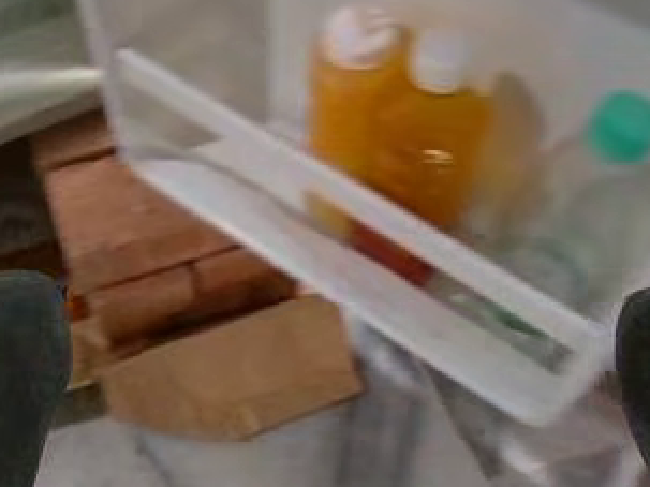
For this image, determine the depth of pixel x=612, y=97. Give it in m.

~0.371 metres

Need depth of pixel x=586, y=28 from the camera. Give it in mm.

~375 millimetres

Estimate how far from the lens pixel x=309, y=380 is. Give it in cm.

~83.0 centimetres

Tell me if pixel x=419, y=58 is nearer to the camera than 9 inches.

no

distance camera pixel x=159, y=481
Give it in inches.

~31.5 inches

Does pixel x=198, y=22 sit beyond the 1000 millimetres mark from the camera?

no

